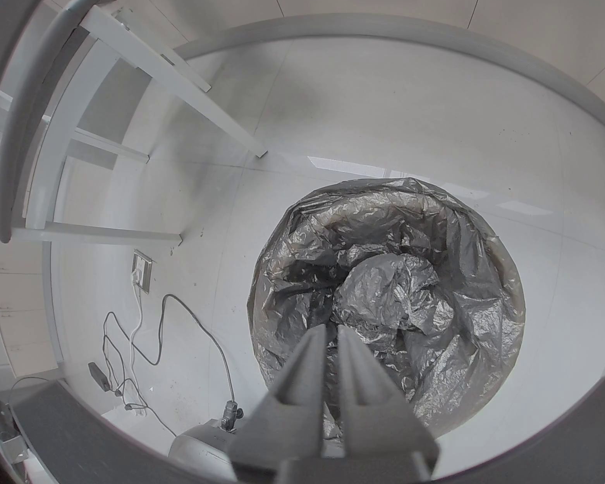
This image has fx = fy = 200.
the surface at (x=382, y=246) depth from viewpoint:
140 mm
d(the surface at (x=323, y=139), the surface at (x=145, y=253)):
650 mm
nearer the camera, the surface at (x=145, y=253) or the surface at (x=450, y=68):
The surface at (x=450, y=68)
